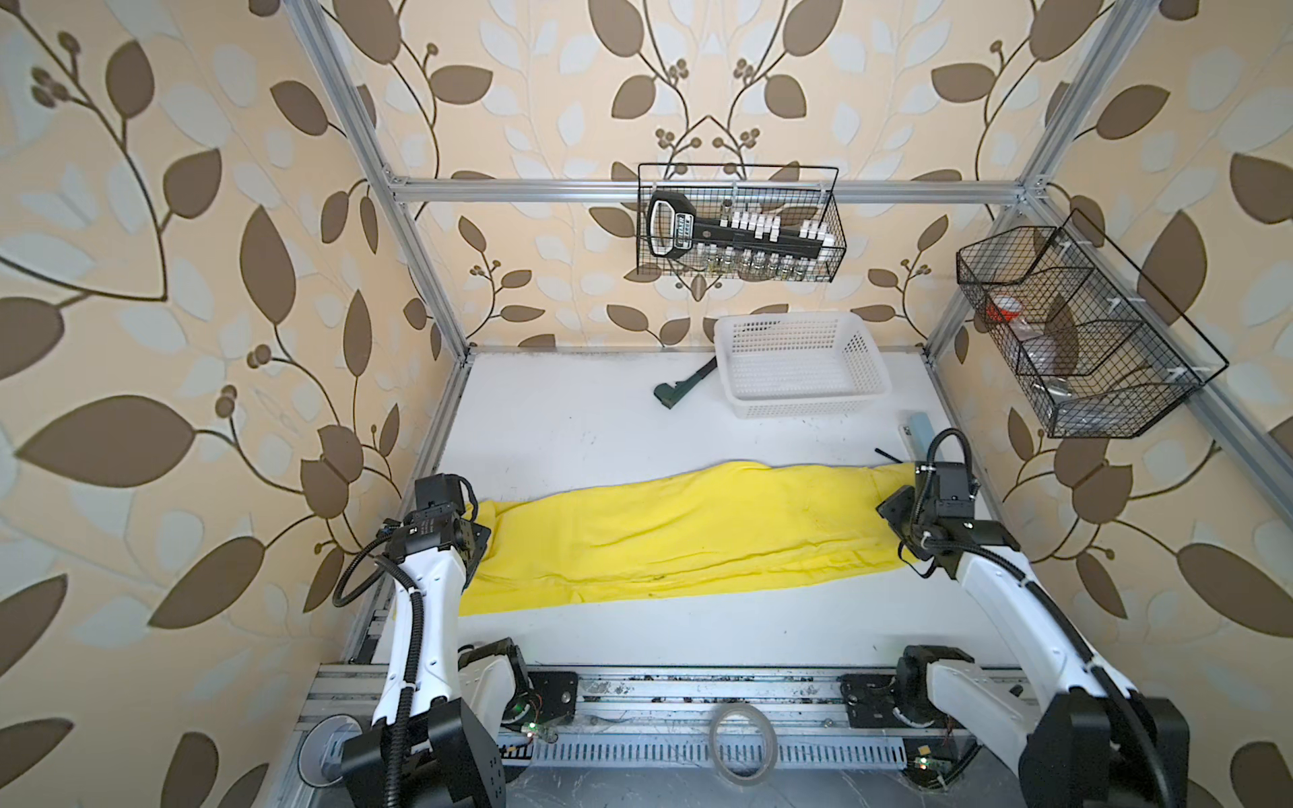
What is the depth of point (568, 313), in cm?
118.0
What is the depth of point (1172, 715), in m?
0.397
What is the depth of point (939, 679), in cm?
62.4
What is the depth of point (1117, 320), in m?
0.719
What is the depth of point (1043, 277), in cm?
86.4
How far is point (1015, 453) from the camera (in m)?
0.992
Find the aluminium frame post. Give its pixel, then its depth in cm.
(1126, 18), 71.9 cm
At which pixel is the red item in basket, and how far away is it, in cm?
(992, 312), 83.6 cm
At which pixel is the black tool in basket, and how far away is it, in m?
(675, 229), 0.866 m
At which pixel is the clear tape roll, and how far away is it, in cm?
(771, 741), 68.6 cm
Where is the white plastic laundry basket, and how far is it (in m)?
(797, 364), 1.207 m
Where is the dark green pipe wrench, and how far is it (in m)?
(668, 394), 1.128 m
